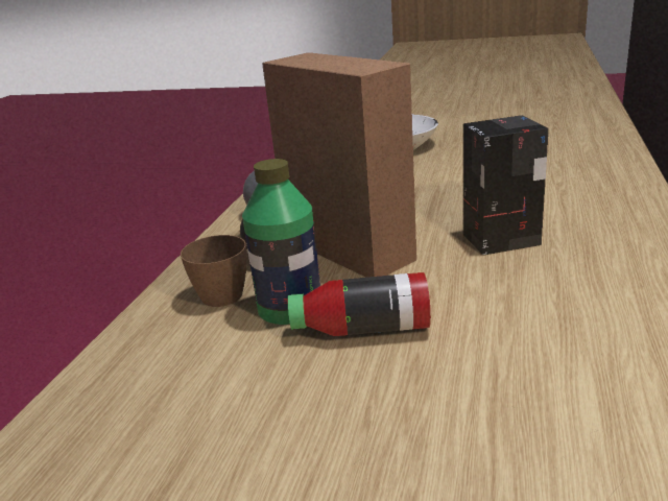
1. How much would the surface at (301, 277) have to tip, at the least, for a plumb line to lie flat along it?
~0°.
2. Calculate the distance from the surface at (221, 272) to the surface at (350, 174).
~156 mm.
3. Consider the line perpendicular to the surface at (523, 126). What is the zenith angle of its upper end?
~2°.
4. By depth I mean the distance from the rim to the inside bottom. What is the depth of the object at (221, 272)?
~52 mm.
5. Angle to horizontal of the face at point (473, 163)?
~90°.
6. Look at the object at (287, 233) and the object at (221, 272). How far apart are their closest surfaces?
~14 mm.
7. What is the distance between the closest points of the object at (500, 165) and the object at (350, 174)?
~69 mm.
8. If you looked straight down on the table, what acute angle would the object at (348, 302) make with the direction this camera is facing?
~89°.
